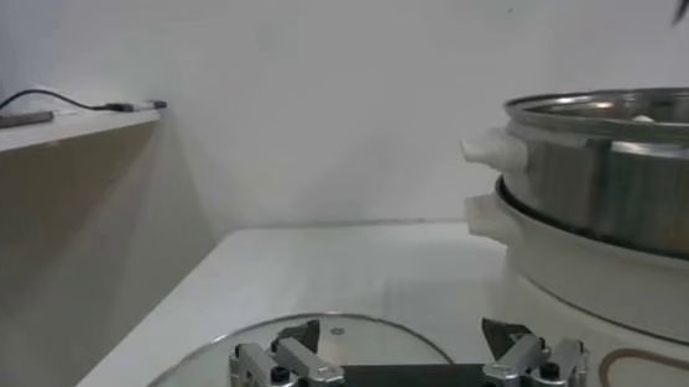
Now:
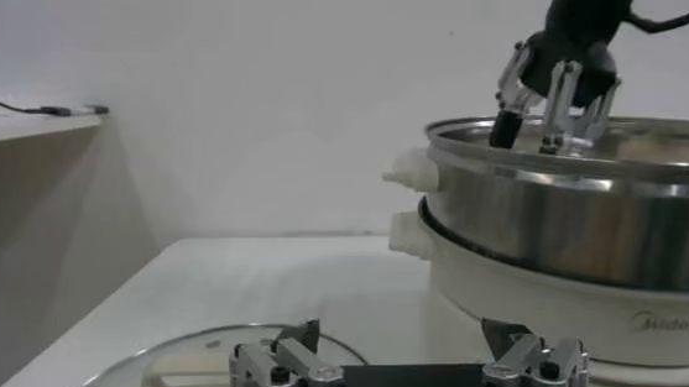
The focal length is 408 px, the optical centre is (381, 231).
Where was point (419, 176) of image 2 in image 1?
[506, 155]
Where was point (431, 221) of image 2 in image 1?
[514, 203]
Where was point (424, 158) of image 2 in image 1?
[508, 137]
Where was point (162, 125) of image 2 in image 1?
[217, 118]
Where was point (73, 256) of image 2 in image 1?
[136, 249]
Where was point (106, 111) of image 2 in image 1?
[164, 106]
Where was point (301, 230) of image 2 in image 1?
[354, 219]
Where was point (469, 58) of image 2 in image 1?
[528, 35]
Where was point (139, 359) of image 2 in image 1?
[218, 345]
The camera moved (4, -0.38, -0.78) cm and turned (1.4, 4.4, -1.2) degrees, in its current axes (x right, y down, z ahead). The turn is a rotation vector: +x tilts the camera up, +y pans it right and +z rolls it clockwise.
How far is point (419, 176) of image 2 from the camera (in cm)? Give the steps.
In image 1: (506, 155)
Lens distortion: small
Without the rotation = (506, 155) rotated by (-1.4, -4.4, 1.2) degrees = (473, 169)
Shift in x = 473 - 419 = 54 px
Pixels from centre = 473 - 381 = 92 px
Depth = (focal length * move right - pixels from centre * move ahead) / shift = (408 * 4 - 92 * (-0.78)) / 54 = (1632 - (-71.76)) / 54 = 1703.76 / 54 = 31.6 cm
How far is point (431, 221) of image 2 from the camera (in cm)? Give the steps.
In image 1: (514, 203)
Lens distortion: small
Without the rotation = (514, 203) rotated by (-1.4, -4.4, 1.2) degrees = (480, 216)
Shift in x = 480 - 431 = 49 px
Pixels from centre = 480 - 381 = 99 px
Depth = (focal length * move right - pixels from centre * move ahead) / shift = (408 * 4 - 99 * (-0.78)) / 49 = (1632 - (-77.22)) / 49 = 1709.22 / 49 = 34.9 cm
